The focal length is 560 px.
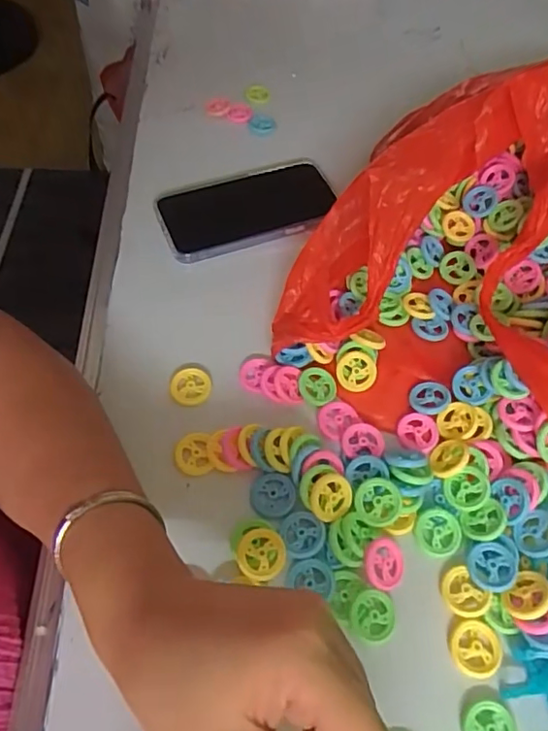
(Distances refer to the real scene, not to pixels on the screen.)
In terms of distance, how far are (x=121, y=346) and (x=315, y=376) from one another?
0.571ft

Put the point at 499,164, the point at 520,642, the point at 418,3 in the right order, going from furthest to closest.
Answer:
the point at 418,3 > the point at 499,164 > the point at 520,642

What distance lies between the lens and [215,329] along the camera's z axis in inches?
18.73

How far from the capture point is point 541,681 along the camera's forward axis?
314 millimetres

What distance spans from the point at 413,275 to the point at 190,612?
33.3 cm

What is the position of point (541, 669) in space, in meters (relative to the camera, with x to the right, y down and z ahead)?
(0.151, 0.171, 0.316)

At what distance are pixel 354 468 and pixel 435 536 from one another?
0.066m

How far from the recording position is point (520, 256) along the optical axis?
16.62 inches

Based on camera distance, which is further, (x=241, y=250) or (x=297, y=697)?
(x=241, y=250)

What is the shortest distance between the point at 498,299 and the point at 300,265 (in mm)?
164

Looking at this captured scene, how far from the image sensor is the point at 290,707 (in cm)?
20.1

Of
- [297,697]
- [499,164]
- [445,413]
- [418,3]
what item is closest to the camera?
[297,697]

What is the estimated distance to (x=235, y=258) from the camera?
48.6 centimetres

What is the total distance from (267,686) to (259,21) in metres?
0.990

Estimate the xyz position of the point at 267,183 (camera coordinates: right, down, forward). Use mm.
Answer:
(-6, -171, 520)

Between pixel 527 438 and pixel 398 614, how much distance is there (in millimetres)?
145

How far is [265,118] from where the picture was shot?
60.9 cm

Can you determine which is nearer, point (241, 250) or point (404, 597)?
point (404, 597)

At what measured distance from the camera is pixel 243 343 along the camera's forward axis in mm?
477

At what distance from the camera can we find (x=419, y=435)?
0.395 metres

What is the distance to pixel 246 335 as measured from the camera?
0.476 m

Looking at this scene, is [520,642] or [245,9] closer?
[520,642]

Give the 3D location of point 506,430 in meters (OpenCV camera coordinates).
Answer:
(0.161, 0.045, 0.383)
